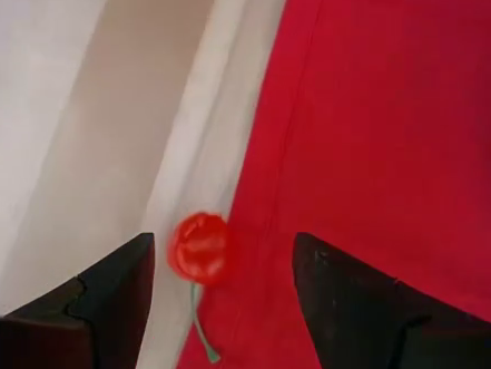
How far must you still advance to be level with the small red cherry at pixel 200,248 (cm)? 1.2 centimetres
